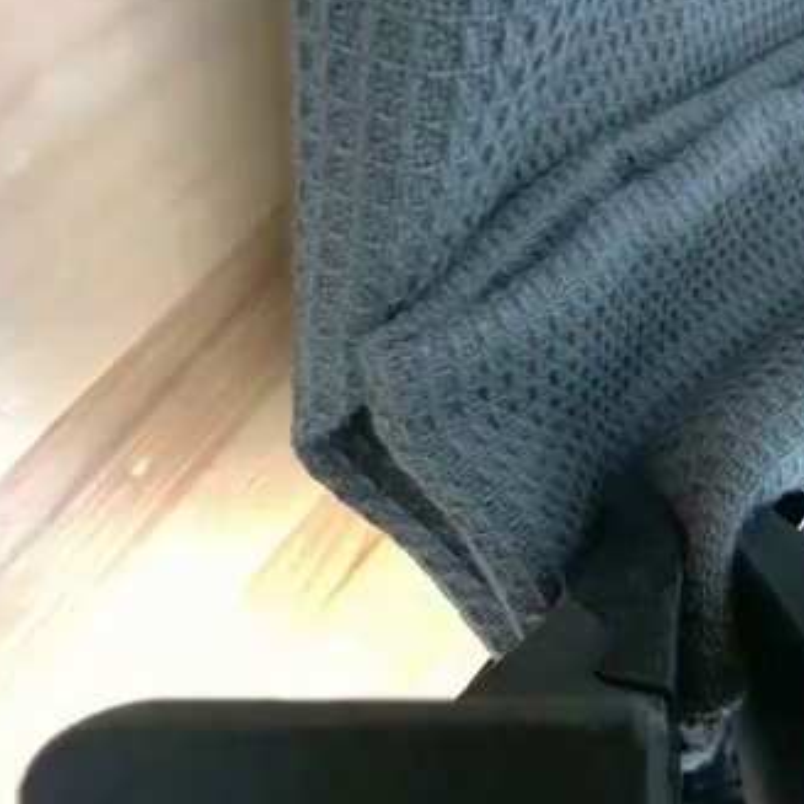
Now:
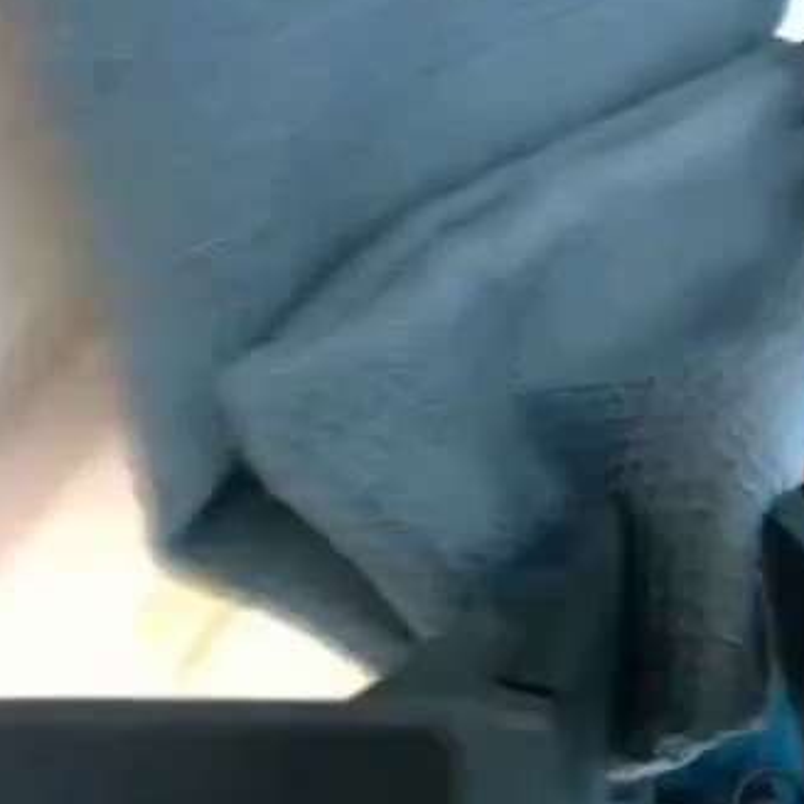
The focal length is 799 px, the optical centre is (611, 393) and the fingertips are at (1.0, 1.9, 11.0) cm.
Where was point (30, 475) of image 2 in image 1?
[228, 390]
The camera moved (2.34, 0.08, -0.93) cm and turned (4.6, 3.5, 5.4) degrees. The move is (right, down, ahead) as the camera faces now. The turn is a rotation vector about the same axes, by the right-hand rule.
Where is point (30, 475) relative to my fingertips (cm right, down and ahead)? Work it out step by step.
Same point in image 1: (228, 390)
Lens distortion: small
Without the rotation = (228, 390) rotated by (-4.6, -3.5, -5.4) degrees = (169, 495)
Shift in x = 169 - 30 = 139 px
Pixels from centre = 169 - 611 = -442 px
Depth = (focal length × move right - pixels from centre × move ahead) / shift = (799 × 2.34 - (-442) × (-0.93)) / 139 = (1869.66 - 411.06) / 139 = 1458.6 / 139 = 10.5 cm
Right of the camera = (x - centre x) × depth / focal length = (30 - 611) × 10.5 / 799 = -7.6 cm
Down from the camera = (y - centre y) × depth / focal length = (475 - 393) × 10.5 / 799 = 1.1 cm
From the fingertips = (right, down, depth) - fingertips = (-7.6, 1.1, 10.5) - (1.0, 1.9, 11.0) = (-8.6, -0.8, -0.5) cm
Between the fingers? no
